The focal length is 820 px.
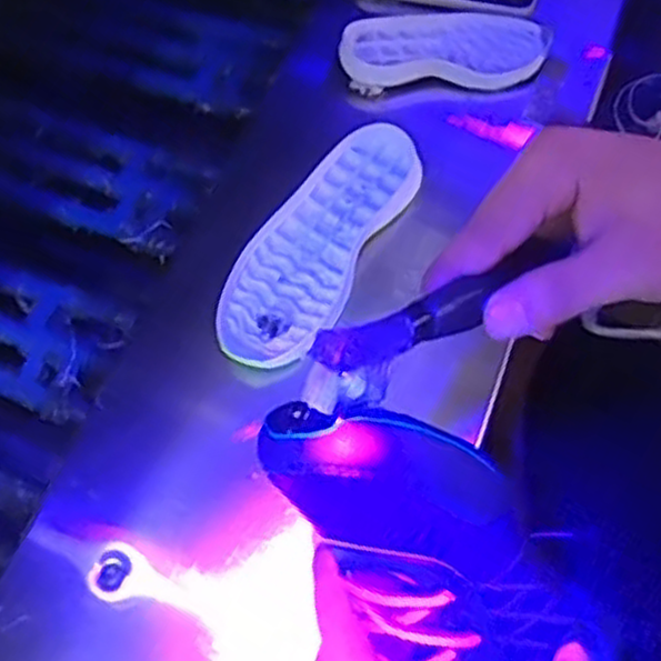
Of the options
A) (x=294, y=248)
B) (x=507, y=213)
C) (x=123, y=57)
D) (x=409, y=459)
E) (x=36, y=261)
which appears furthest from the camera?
(x=123, y=57)

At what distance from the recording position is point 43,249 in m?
0.66

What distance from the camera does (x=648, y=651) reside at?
0.63 m

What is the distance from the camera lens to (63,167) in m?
0.69

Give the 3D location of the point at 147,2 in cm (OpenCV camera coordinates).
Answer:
(-17.6, -31.6, 76.0)

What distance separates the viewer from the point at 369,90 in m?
0.63

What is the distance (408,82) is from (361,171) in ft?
0.30

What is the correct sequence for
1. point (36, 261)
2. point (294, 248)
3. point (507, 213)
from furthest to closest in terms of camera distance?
point (36, 261) → point (294, 248) → point (507, 213)

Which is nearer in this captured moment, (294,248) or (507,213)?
(507,213)

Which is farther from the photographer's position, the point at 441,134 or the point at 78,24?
the point at 78,24

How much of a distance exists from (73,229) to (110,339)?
0.11 meters

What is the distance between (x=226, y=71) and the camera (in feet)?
2.33

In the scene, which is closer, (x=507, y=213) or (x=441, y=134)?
(x=507, y=213)

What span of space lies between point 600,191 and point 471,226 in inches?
1.98

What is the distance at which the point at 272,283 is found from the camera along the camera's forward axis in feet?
1.87

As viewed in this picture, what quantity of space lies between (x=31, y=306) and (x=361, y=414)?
439 mm

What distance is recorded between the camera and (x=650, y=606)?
0.63 m

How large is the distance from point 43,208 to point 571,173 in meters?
0.48

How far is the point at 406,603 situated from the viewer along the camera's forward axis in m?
0.30

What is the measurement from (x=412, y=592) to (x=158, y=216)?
433mm

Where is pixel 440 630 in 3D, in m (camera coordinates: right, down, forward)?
(0.038, 0.104, 0.300)

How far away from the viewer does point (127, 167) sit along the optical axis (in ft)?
2.25

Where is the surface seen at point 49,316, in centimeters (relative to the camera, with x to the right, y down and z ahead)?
(-21.4, -1.2, 62.6)
